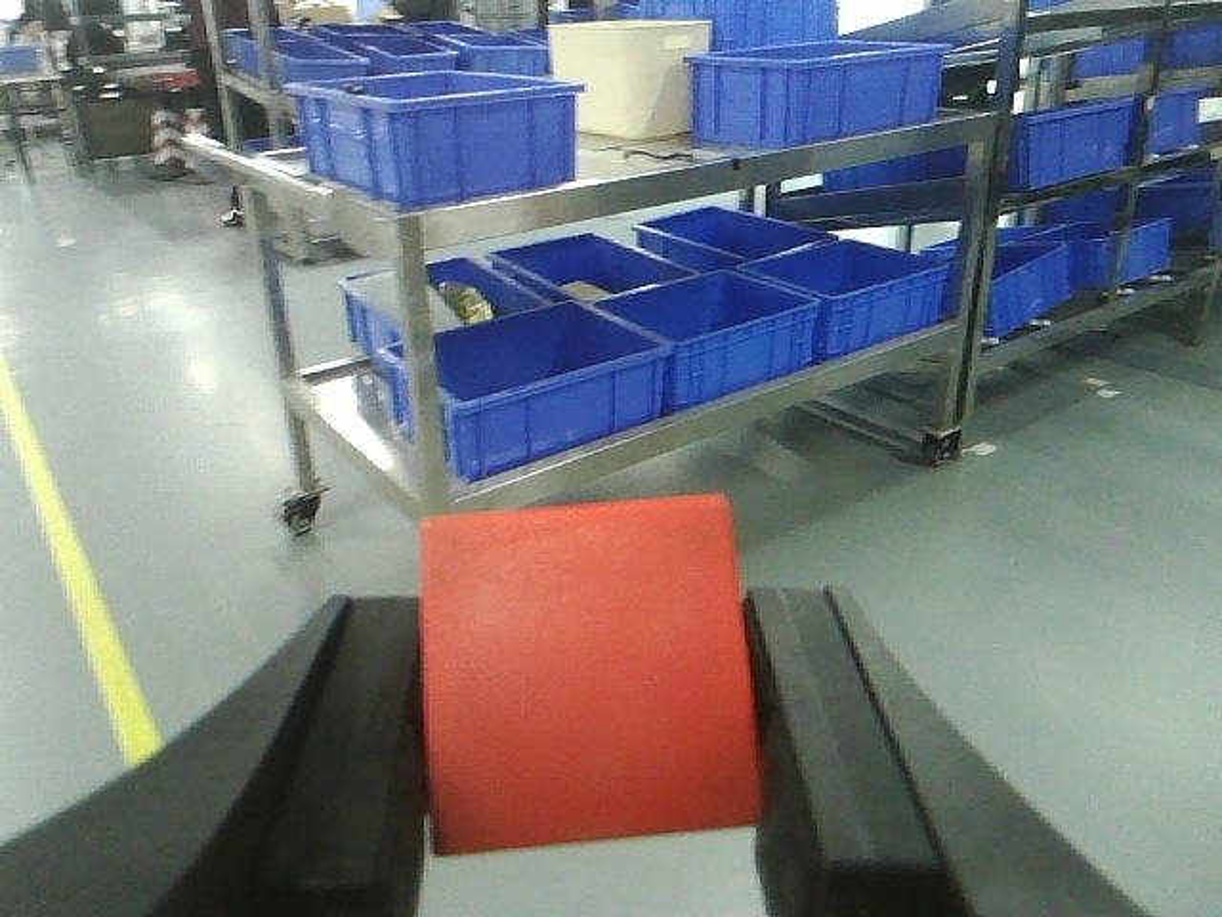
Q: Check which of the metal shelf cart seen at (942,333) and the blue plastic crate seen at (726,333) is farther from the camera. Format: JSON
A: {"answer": "metal shelf cart"}
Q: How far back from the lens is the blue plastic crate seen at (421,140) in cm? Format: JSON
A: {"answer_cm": 136.6}
